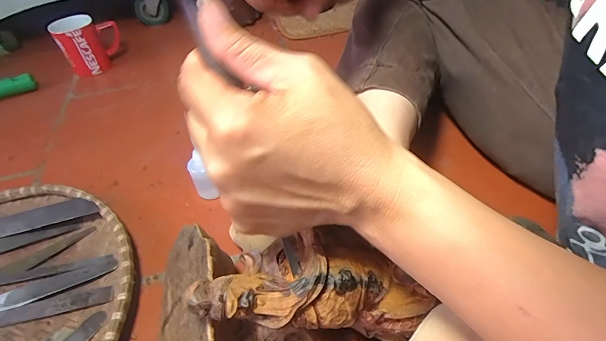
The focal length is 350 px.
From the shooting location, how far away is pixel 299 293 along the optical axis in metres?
0.188

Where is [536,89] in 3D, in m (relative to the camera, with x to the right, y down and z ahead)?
(0.232, -0.081, 0.349)

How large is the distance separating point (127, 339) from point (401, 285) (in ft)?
0.853

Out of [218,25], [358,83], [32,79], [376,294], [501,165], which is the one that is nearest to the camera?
[218,25]

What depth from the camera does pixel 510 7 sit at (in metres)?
0.382

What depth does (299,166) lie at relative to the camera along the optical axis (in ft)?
0.492

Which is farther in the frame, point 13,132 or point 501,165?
point 13,132

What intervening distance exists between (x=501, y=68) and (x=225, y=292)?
35.6 cm

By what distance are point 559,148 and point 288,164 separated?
0.718ft

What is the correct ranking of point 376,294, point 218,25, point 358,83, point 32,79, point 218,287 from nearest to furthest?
point 218,25 → point 218,287 → point 376,294 → point 358,83 → point 32,79

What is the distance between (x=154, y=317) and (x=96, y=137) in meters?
0.328

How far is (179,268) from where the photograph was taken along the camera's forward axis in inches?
10.46

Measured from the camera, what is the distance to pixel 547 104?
343 mm

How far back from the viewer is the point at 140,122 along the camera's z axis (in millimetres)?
564

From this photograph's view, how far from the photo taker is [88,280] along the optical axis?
14.10 inches

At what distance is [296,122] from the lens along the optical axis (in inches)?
5.79

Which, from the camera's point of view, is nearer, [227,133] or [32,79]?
[227,133]

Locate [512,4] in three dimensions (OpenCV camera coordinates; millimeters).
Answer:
(231, -183, 386)

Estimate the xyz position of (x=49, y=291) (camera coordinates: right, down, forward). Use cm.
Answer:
(-26.3, 12.5, 35.3)

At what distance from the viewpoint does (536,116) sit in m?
0.353

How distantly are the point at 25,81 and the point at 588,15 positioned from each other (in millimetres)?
818

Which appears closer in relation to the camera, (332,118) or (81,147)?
(332,118)

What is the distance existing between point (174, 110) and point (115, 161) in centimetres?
13.8
